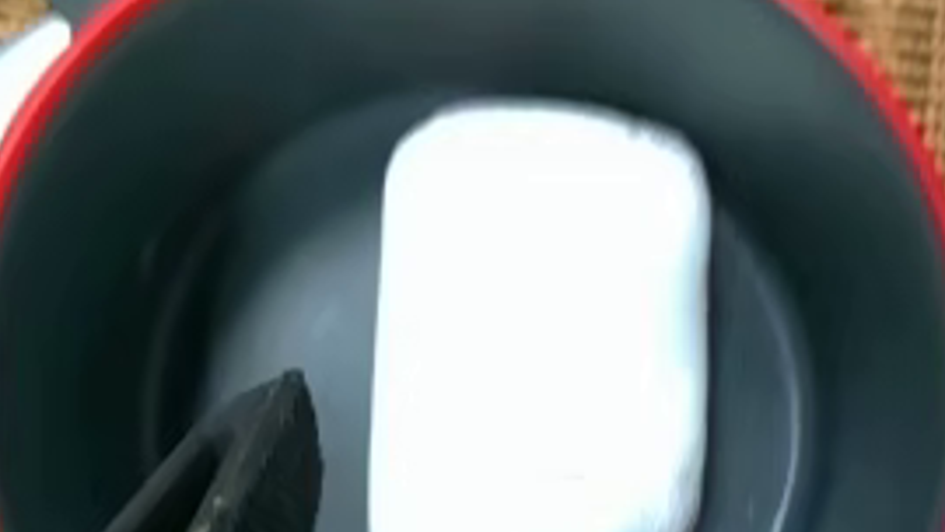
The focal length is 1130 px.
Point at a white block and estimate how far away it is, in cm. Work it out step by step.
Position in the image: (537, 439)
Edge pixels: (380, 333), (705, 350)
Span in the image = √((705 − 380)² + (350 − 333)²) = 325 px
Real span ≈ 5.2 cm
Depth = focal length × real span / span in the image = 1130 × 5.2 / 325 = 18.1 cm
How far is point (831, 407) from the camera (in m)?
0.19
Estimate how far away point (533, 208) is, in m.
0.18
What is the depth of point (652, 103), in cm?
18.7
